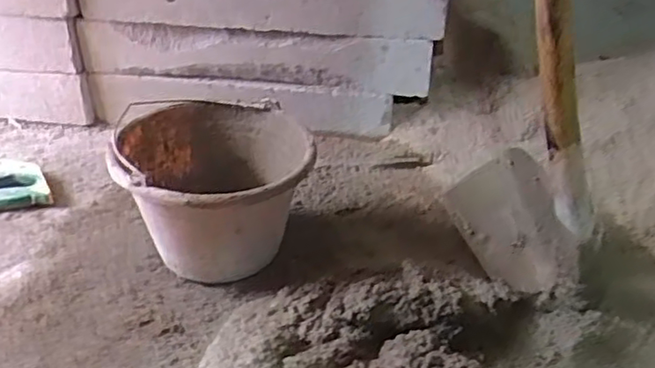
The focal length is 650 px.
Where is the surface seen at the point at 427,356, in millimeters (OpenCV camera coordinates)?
(98, 169, 638)

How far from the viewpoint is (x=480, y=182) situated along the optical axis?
979 mm

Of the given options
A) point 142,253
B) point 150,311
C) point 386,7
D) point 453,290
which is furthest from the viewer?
point 386,7

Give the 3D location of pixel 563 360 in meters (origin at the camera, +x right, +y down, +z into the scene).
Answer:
(0.257, 0.193, 0.713)

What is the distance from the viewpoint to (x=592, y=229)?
2.361ft

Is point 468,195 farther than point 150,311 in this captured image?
Yes

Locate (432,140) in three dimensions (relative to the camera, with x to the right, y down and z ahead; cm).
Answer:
(17.1, -7.1, 105.8)

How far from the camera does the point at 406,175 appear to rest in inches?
43.06

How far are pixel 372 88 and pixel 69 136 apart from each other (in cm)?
54.8

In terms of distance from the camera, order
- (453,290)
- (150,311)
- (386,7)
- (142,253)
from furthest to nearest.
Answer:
(386,7) > (142,253) > (150,311) > (453,290)

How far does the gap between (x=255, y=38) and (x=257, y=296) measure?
0.46m

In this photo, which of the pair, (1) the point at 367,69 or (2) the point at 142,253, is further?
(1) the point at 367,69

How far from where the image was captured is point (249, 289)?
83.7 cm

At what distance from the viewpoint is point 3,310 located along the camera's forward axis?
798 millimetres

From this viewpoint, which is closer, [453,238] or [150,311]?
[150,311]

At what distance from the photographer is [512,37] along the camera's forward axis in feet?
3.31

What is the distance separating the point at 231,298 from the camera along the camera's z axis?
81.7 cm

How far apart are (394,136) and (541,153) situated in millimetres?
269

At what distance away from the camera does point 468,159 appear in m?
1.04

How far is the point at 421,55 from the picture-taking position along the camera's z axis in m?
1.02

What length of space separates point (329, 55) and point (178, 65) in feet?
0.86

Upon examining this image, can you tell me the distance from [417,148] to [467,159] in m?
0.08

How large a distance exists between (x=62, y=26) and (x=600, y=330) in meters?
0.94
